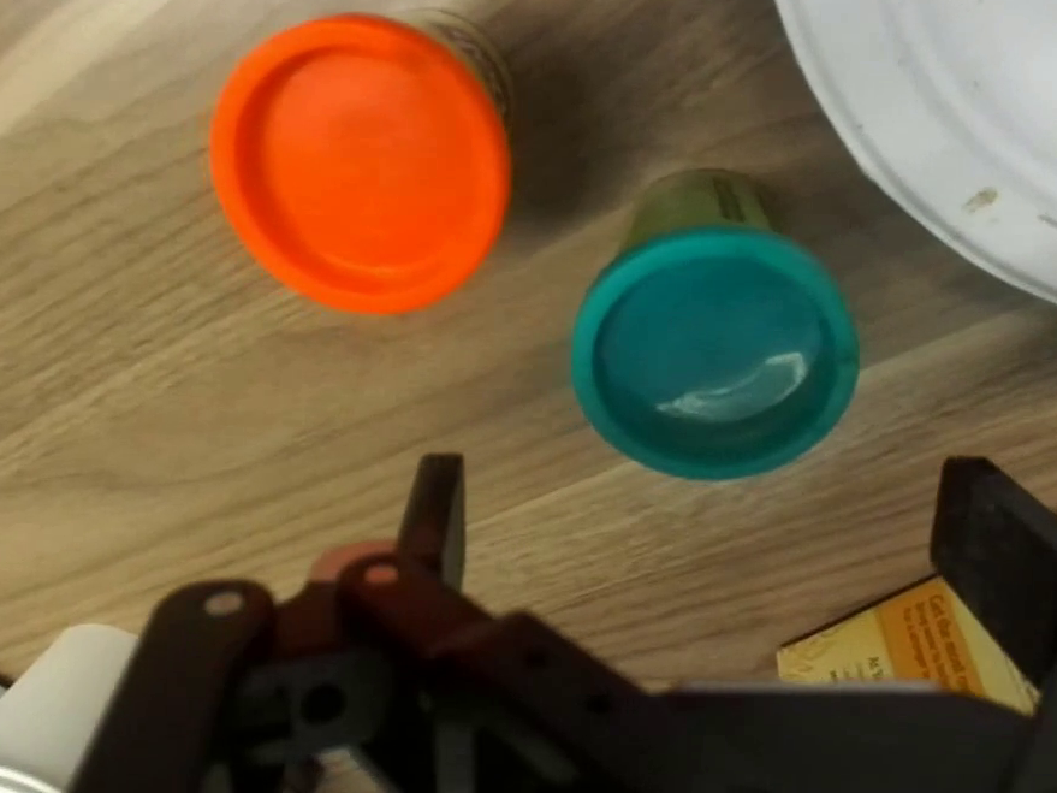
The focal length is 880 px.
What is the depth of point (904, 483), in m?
0.230
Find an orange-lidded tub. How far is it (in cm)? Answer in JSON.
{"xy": [364, 161], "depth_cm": 15.1}
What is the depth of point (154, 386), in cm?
24.7
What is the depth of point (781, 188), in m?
0.195
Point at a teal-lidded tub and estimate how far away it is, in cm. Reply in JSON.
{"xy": [713, 349], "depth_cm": 16.0}
